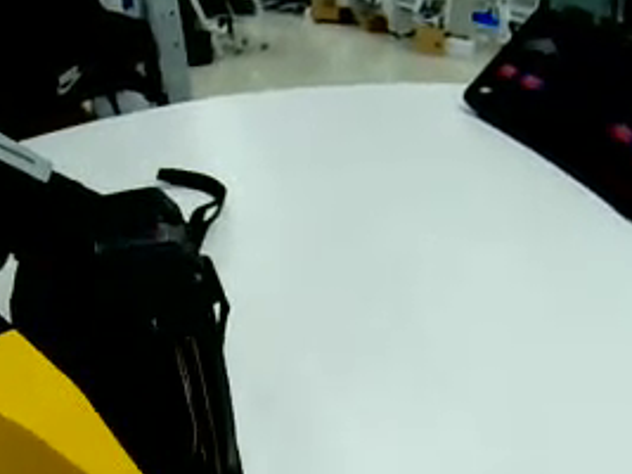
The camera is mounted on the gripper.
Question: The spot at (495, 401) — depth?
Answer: 17.1 centimetres.

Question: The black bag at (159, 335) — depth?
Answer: 10.1 centimetres.

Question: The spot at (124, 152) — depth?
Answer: 39.1 centimetres.

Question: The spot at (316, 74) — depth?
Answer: 329.0 centimetres.

